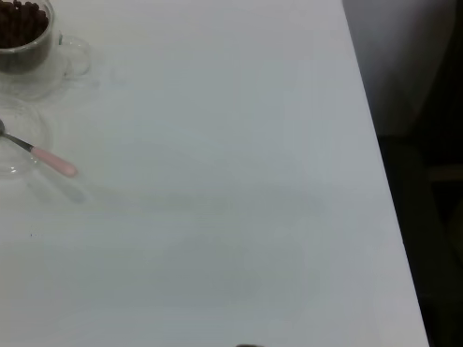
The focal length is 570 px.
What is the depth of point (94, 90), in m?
0.591
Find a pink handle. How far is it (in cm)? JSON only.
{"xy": [56, 163], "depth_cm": 53.3}
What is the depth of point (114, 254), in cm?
50.4
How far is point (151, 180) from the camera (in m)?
0.542
